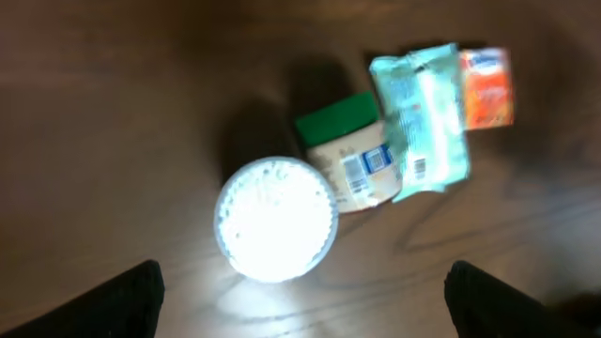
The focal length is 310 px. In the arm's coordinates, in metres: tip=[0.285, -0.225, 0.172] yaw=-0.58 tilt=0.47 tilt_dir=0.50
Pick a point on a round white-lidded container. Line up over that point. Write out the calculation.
Round white-lidded container: at (277, 219)
Going straight down, the gripper lands at: (265, 218)
Offset right in the picture ≈ 0.007 m
Offset up in the picture ≈ 0.000 m
Picture right, in the arm's axes = (cos(yaw), sin(yaw)) = (cos(-0.58), sin(-0.58)) = (0.836, -0.548)
Picture up, in the arm's axes = (-sin(yaw), cos(yaw)) = (0.548, 0.836)
Move = offset right × picture right + offset up × picture up = 0.007 × (0.836, -0.548) + 0.000 × (0.548, 0.836) = (0.006, -0.004) m
Target = tip + move = (0.285, -0.225) + (0.006, -0.004) = (0.291, -0.229) m
Distance to move = √(0.006² + (-0.004)²) = 0.007 m
Lined up before moving (within 0.02 m)? 0.007 < 0.02, so yes
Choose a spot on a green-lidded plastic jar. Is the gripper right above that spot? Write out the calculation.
Green-lidded plastic jar: at (352, 154)
Going straight down, the gripper lands at: (265, 218)
Offset right in the picture ≈ 0.064 m
Offset up in the picture ≈ 0.039 m
Picture right, in the arm's axes = (cos(yaw), sin(yaw)) = (cos(-0.58), sin(-0.58)) = (0.836, -0.548)
Picture up, in the arm's axes = (-sin(yaw), cos(yaw)) = (0.548, 0.836)
Move = offset right × picture right + offset up × picture up = 0.064 × (0.836, -0.548) + 0.039 × (0.548, 0.836) = (0.075, -0.002) m
Target = tip + move = (0.285, -0.225) + (0.075, -0.002) = (0.360, -0.227) m
Distance to move = √(0.075² + (-0.002)²) = 0.075 m
Lined up (within 0.02 m)? 0.075 ≥ 0.02, so no
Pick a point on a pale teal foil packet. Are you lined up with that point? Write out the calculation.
Pale teal foil packet: at (420, 118)
Going straight down, the gripper lands at: (265, 218)
Offset right in the picture ≈ 0.143 m
Offset up in the picture ≈ 0.072 m
Picture right, in the arm's axes = (cos(yaw), sin(yaw)) = (cos(-0.58), sin(-0.58)) = (0.836, -0.548)
Picture up, in the arm's axes = (-sin(yaw), cos(yaw)) = (0.548, 0.836)
Move = offset right × picture right + offset up × picture up = 0.143 × (0.836, -0.548) + 0.072 × (0.548, 0.836) = (0.159, -0.018) m
Target = tip + move = (0.285, -0.225) + (0.159, -0.018) = (0.444, -0.243) m
Distance to move = √(0.159² + (-0.018)²) = 0.160 m
Lined up (within 0.02 m)? 0.160 ≥ 0.02, so no
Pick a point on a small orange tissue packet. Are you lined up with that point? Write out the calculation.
Small orange tissue packet: at (486, 88)
Going straight down, the gripper lands at: (265, 218)
Offset right in the picture ≈ 0.206 m
Offset up in the picture ≈ 0.102 m
Picture right, in the arm's axes = (cos(yaw), sin(yaw)) = (cos(-0.58), sin(-0.58)) = (0.836, -0.548)
Picture up, in the arm's axes = (-sin(yaw), cos(yaw)) = (0.548, 0.836)
Move = offset right × picture right + offset up × picture up = 0.206 × (0.836, -0.548) + 0.102 × (0.548, 0.836) = (0.228, -0.028) m
Target = tip + move = (0.285, -0.225) + (0.228, -0.028) = (0.513, -0.253) m
Distance to move = √(0.228² + (-0.028)²) = 0.230 m
Lined up (within 0.02 m)? 0.230 ≥ 0.02, so no
